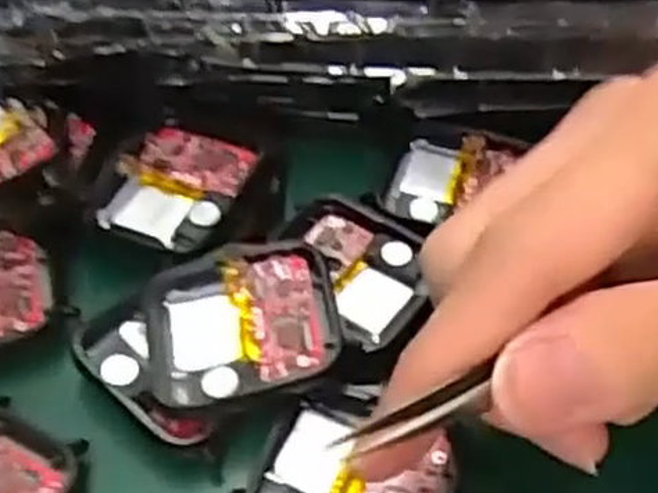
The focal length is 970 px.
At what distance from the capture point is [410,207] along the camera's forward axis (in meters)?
0.259

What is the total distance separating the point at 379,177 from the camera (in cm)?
28.2

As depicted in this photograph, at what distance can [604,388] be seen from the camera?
17.4 centimetres

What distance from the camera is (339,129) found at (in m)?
0.275

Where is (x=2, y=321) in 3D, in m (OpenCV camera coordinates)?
(-0.077, 0.017, 0.244)

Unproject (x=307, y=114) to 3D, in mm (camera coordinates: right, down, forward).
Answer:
(-6, -37, 274)

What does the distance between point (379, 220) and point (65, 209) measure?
78 mm

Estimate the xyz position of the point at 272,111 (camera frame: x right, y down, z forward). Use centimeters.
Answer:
(-1.5, -3.8, 27.4)

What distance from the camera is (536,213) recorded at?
185 millimetres

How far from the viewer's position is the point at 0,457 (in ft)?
0.729

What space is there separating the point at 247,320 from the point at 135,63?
0.247 ft

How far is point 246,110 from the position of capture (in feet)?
0.891

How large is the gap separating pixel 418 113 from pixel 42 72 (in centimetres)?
9.8

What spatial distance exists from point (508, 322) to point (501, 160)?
3.84 inches

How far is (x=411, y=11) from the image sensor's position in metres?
0.242

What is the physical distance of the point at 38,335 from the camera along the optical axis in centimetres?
24.2
